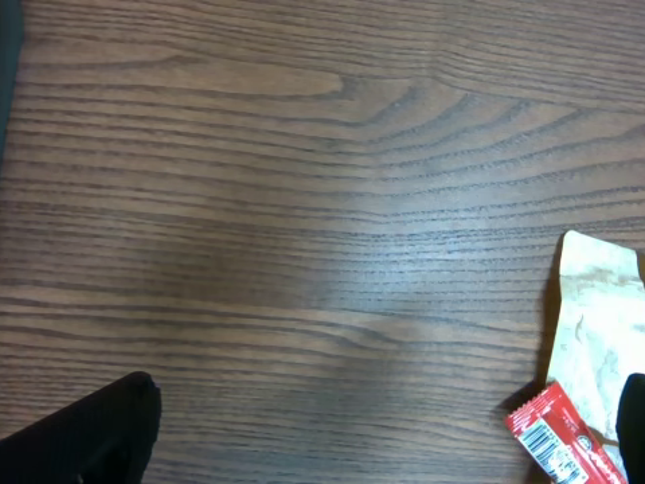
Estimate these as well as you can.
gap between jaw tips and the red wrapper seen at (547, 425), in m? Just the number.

0.152

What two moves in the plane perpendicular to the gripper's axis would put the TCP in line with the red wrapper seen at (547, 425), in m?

right by 0.081 / down by 0.101

